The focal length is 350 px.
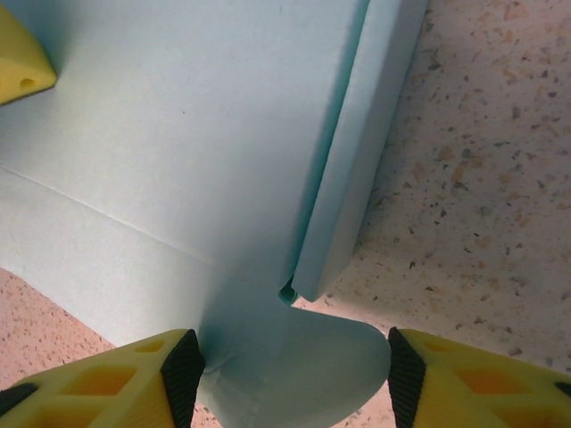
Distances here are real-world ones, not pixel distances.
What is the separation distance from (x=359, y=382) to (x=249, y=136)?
65 mm

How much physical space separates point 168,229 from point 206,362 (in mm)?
37

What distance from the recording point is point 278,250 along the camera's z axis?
0.082m

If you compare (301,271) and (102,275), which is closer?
(301,271)

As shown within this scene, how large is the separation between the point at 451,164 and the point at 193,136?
0.075m

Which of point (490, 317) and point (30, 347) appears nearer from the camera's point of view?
point (490, 317)

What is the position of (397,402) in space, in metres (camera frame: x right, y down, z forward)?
(0.027, 0.046, 0.085)

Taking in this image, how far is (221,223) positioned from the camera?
0.290 ft

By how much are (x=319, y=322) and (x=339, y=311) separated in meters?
0.043

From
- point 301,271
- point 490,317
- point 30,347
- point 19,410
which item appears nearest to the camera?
point 19,410

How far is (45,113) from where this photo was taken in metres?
0.118

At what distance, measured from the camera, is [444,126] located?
0.340ft

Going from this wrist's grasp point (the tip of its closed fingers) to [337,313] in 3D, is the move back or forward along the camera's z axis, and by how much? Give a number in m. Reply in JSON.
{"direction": "forward", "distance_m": 0.031}

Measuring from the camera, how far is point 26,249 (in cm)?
12.9

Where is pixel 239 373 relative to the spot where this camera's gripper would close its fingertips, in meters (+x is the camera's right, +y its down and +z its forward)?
(-0.013, 0.005, -0.005)

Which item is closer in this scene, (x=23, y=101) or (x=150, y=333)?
(x=150, y=333)

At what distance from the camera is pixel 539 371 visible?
66mm

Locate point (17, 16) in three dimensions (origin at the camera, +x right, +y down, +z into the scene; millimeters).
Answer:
(-95, -71, 122)

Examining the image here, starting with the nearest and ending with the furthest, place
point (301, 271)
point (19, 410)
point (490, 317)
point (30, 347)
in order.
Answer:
point (19, 410) → point (301, 271) → point (490, 317) → point (30, 347)

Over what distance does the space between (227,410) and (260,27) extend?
0.096 meters

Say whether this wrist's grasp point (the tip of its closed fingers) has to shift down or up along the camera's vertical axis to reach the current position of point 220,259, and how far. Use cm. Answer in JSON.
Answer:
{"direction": "up", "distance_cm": 2.4}

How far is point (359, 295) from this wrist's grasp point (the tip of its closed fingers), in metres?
0.037

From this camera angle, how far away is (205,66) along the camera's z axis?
0.089m

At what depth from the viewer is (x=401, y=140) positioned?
109 mm

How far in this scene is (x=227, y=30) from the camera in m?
0.086

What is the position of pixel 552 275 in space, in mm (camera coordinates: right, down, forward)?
(74, 16, 96)

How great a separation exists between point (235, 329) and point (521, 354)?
0.274 ft
